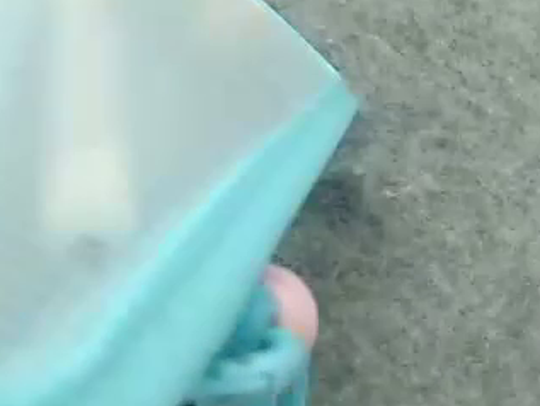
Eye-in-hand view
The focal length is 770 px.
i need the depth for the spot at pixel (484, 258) About 21.9 cm
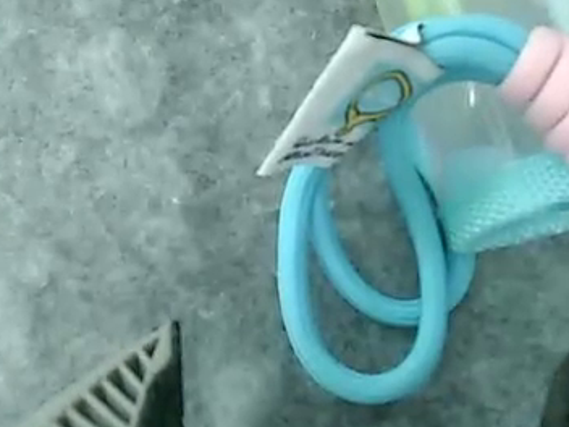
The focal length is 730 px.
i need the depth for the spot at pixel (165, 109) About 16.3 cm
